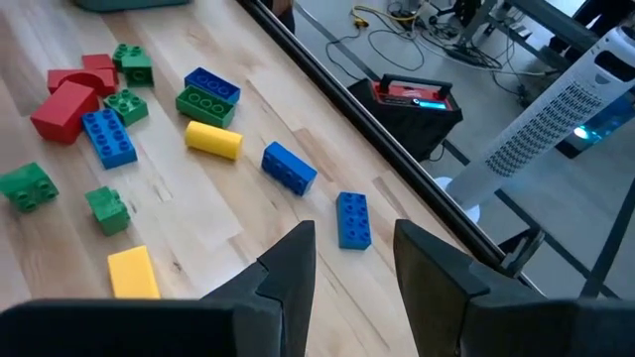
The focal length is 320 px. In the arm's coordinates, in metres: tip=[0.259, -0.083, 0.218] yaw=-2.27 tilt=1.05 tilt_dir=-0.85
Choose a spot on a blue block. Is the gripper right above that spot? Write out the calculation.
Blue block: pixel (353, 218)
Where the gripper would land: below the image
Gap right in the image ~ 0.080 m
Gap up in the image ~ 0.139 m
Image right, in the arm's axes = (cos(yaw), sin(yaw)) = (cos(-2.27), sin(-2.27)) = (-0.644, -0.765)
Image up, in the arm's axes = (-sin(yaw), cos(yaw)) = (0.765, -0.644)
Move = gap right * image right + gap up * image up = 0.080 * (-0.644, -0.765) + 0.139 * (0.765, -0.644) = (0.055, -0.151) m
Goal = tip + move = (0.259, -0.083) + (0.055, -0.151) = (0.314, -0.234) m
Distance to move = sqrt(0.055**2 + (-0.151)**2) = 0.161 m
Lined up (within 0.02 m)? 0.161 >= 0.02, so no
